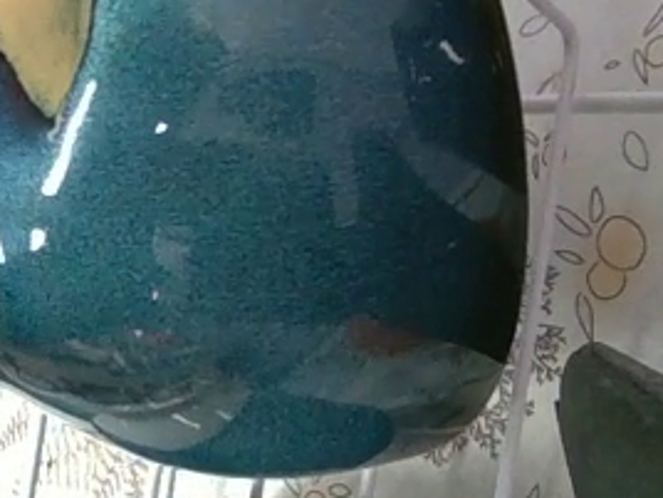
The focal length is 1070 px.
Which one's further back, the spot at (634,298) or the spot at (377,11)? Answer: The spot at (634,298), I'd say.
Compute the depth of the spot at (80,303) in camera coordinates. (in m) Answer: The camera is 0.125 m from the spot at (80,303).
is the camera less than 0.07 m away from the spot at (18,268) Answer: nope
